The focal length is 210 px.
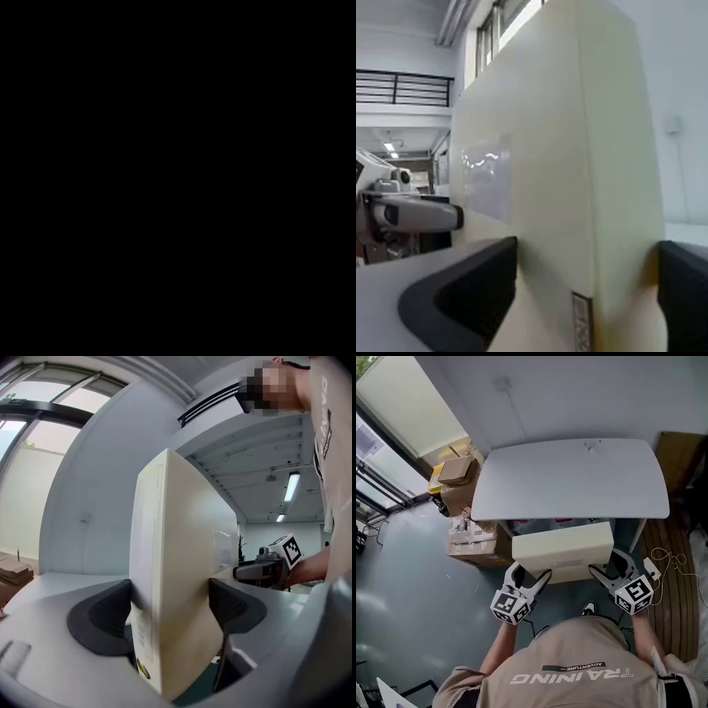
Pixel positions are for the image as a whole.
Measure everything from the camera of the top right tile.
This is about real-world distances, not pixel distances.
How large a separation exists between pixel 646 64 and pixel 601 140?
1181mm

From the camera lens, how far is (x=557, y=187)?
99 mm

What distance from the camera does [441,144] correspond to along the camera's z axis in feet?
20.089

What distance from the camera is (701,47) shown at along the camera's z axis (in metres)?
0.661

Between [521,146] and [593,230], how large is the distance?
5.8 cm

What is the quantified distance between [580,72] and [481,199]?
11.0cm

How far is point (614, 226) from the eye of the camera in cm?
8.9

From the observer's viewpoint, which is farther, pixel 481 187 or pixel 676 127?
pixel 676 127

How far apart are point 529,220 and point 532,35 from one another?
10.3cm

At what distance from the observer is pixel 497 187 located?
138mm

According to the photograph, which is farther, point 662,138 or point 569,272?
point 662,138

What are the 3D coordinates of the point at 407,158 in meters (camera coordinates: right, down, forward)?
(-4.040, -0.444, 6.727)

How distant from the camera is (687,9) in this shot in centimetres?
65.7

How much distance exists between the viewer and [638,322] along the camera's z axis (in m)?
0.094

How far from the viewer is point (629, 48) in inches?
3.75

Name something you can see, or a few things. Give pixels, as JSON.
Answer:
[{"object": "small label", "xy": [579, 331]}]

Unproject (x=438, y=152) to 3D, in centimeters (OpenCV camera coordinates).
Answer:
(-286.7, -63.5, 648.9)

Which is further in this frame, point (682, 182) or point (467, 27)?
point (467, 27)
